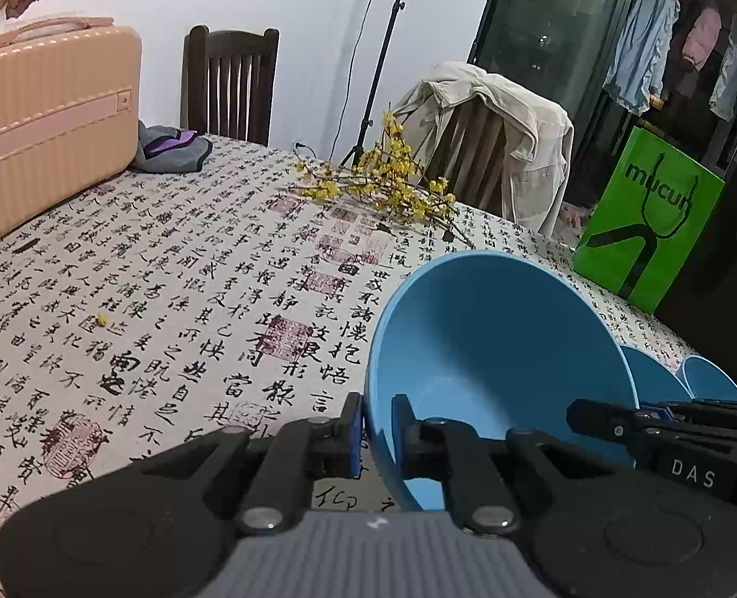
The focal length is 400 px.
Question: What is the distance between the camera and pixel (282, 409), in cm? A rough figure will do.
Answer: 29 cm or so.

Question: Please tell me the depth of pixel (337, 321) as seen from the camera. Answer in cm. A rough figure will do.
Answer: 38 cm from the camera.

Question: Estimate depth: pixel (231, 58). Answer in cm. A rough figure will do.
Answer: Somewhere near 88 cm.

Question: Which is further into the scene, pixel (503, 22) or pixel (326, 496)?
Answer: Pixel (503, 22) is more distant.

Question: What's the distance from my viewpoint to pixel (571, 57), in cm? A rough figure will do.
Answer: I'd say 157 cm.

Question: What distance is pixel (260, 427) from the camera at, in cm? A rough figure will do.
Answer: 27 cm from the camera.

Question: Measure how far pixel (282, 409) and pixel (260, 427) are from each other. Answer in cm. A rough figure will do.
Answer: My estimate is 2 cm.

